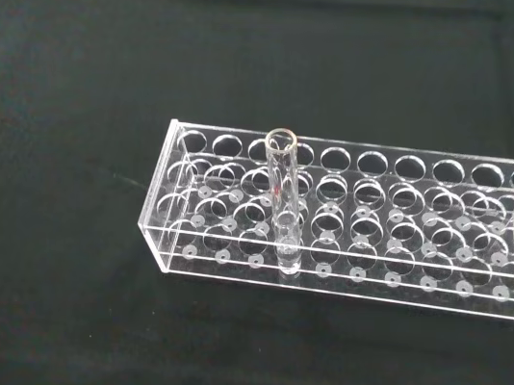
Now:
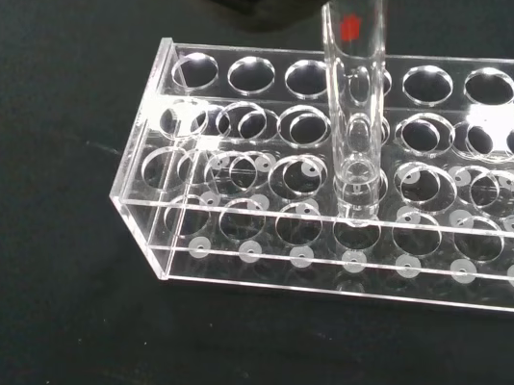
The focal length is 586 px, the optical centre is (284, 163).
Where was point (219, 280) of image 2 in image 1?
[202, 274]
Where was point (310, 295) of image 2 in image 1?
[260, 286]
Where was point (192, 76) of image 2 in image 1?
[191, 144]
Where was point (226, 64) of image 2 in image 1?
[212, 138]
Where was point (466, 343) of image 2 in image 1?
[354, 320]
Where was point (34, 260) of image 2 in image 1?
[79, 256]
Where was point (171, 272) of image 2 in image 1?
[170, 268]
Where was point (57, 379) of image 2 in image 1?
[96, 333]
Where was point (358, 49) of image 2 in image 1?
[281, 158]
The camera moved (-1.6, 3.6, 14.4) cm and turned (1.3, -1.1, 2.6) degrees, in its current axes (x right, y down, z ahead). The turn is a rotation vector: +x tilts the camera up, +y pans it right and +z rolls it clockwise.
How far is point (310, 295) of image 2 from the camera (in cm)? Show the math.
In image 1: (260, 286)
Lens distortion: small
Corrected for the turn = (260, 286) rotated by (-1.3, 1.1, -2.6) degrees = (277, 301)
Shift in x = 277 − 310 = -33 px
Pixels from centre = 277 − 284 = -7 px
Depth = (focal length × move right − pixels from centre × move ahead) ÷ shift = (586 × (-1.6) − (-7) × 14.4) ÷ (-33) = (-937.6 − (-100.8)) ÷ (-33) = -836.8 ÷ (-33) = 25.4 cm
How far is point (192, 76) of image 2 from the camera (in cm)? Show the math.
In image 1: (191, 144)
Lens distortion: small
Corrected for the turn = (191, 144) rotated by (-1.3, 1.1, -2.6) degrees = (202, 161)
Shift in y = 161 − 76 = 85 px
Pixels from centre = 161 − 163 = -2 px
Depth = (focal length × move down − pixels from centre × move ahead) ÷ shift = (586 × 3.6 − (-2) × 14.4) ÷ 85 = (2109.6 − (-28.8)) ÷ 85 = 2138.4 ÷ 85 = 25.2 cm
